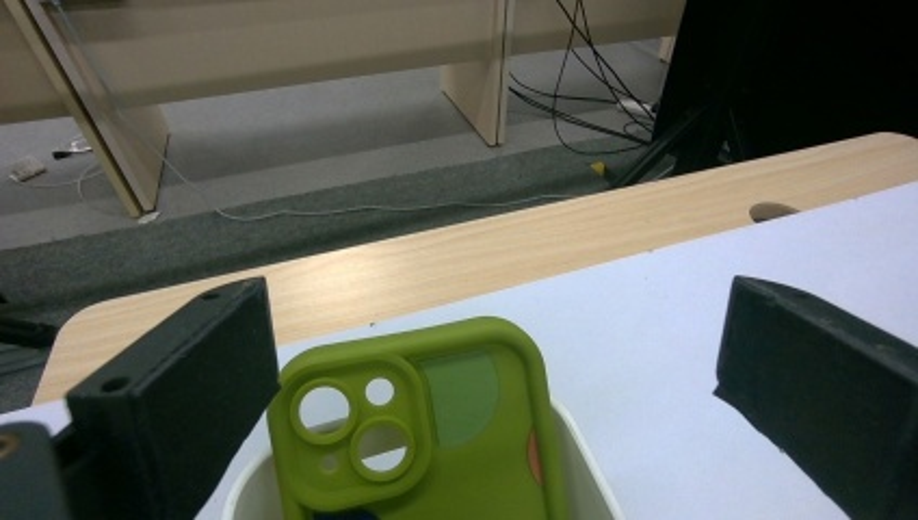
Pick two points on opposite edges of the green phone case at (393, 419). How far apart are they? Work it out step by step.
True size ≈ 7.5 cm
Edge pixels: (269, 419), (551, 419)
Size in the image = 551 − 269 = 282 px
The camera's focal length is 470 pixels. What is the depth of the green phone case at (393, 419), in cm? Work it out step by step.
Depth = focal length × true size ÷ size in the image = 470 × 7.5 ÷ 282 = 12.5 cm
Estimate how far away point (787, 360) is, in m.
0.077
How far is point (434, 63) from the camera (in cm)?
152.6
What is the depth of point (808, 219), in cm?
36.5
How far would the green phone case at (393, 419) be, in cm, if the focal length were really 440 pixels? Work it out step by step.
Depth = focal length × true size ÷ size in the image = 440 × 7.5 ÷ 282 = 11.7 cm
